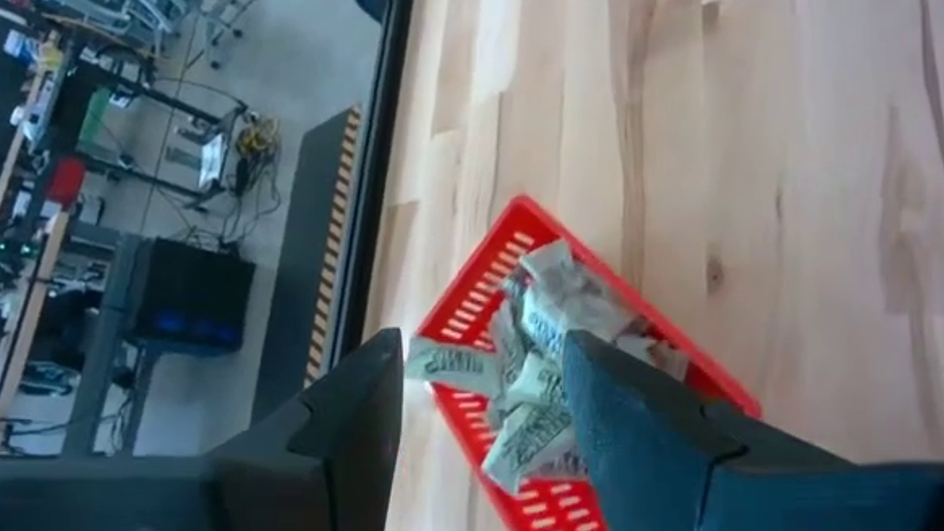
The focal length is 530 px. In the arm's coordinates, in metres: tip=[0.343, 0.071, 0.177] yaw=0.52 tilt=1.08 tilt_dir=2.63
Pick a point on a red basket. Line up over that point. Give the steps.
Red basket: at (552, 515)
Where the gripper would land: (747, 449)
Offset right in the image ≈ -0.081 m
Offset up in the image ≈ -0.023 m
Image right, in the arm's axes = (cos(yaw), sin(yaw)) = (cos(0.52), sin(0.52)) = (0.868, 0.497)
Image up, in the arm's axes = (-sin(yaw), cos(yaw)) = (-0.497, 0.868)
Move = offset right · image right + offset up · image up = -0.081 · (0.868, 0.497) + (-0.023) · (-0.497, 0.868) = (-0.059, -0.060) m
New position = tip + move = (0.343, 0.071) + (-0.059, -0.060) = (0.284, 0.011) m
Length of the move = √((-0.059)² + (-0.060)²) = 0.084 m
Lined up before the move (within 0.02 m)? 0.084 ≥ 0.02, so no
